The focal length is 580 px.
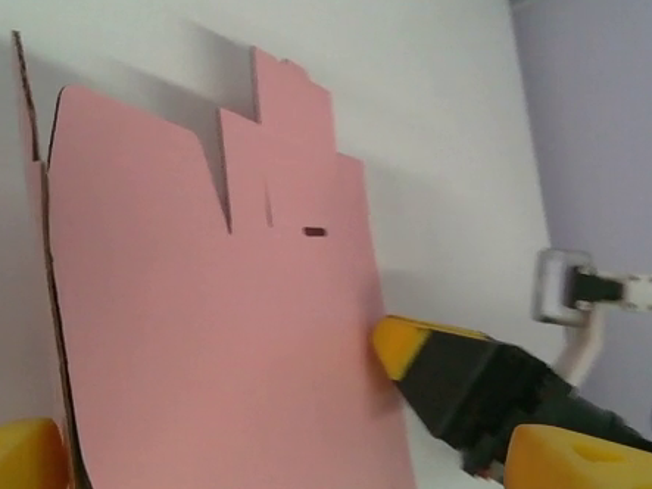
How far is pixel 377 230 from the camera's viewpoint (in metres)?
0.389

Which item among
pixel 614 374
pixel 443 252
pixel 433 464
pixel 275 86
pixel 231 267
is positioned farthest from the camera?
pixel 614 374

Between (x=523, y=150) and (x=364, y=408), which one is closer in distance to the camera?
(x=364, y=408)

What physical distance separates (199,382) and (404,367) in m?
0.138

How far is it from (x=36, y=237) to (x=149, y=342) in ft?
0.176

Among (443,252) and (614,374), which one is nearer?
(443,252)

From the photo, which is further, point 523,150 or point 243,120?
point 523,150

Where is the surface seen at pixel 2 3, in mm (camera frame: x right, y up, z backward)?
(-115, 86, -196)

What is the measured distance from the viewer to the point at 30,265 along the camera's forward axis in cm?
19.0

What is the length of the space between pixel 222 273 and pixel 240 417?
58 mm

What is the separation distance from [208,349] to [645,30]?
27.43 inches

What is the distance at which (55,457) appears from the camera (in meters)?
0.088

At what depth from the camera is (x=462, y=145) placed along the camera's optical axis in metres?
0.545

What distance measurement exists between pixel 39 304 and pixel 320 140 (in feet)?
0.599

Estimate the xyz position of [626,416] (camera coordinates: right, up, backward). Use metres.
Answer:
(0.343, -0.196, -0.681)

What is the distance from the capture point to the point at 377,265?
381 mm

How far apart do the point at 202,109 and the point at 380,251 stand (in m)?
0.164

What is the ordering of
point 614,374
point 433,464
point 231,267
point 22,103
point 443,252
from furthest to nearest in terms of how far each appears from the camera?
point 614,374, point 443,252, point 433,464, point 231,267, point 22,103

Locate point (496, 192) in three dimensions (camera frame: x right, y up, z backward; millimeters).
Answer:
(173, 53, -598)

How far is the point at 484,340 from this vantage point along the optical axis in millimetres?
298

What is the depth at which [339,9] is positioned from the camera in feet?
1.294

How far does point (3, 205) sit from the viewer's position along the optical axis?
0.186m

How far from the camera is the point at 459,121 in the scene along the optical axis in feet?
1.799
